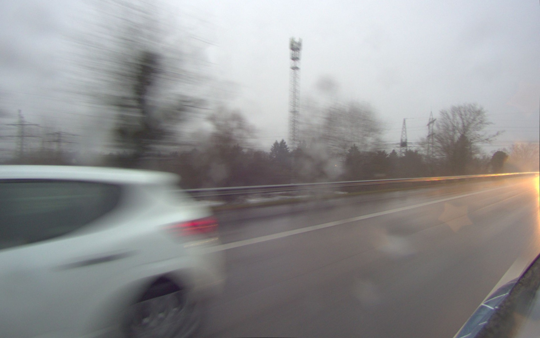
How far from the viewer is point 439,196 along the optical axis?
1389cm

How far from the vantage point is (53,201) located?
1824 mm

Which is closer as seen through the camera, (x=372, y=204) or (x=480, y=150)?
(x=372, y=204)

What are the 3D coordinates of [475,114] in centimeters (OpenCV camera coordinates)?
(2974, -702, 3964)

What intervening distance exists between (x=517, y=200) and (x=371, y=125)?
14305mm

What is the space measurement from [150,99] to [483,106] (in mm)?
47848

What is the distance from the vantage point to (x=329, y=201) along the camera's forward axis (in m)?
12.0

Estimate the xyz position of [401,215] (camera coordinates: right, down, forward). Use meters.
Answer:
(4.17, 1.46, 8.61)

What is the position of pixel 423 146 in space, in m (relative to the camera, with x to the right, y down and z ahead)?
(23.77, -2.80, 42.17)

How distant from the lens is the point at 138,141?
11871mm

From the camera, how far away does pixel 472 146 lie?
39.8 metres

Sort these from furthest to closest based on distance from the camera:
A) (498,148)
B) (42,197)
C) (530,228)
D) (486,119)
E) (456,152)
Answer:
(498,148) → (486,119) → (456,152) → (530,228) → (42,197)

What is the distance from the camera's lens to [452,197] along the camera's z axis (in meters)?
13.8

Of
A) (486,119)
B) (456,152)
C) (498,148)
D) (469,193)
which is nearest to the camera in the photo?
(469,193)

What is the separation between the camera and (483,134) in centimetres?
4080

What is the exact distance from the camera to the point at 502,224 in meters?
7.34

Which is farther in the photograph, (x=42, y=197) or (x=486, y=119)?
(x=486, y=119)

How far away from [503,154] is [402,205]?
69.4 metres

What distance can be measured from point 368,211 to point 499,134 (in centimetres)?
4645

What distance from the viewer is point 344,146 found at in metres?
25.0

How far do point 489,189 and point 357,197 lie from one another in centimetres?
1195

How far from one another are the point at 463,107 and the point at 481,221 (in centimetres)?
4448
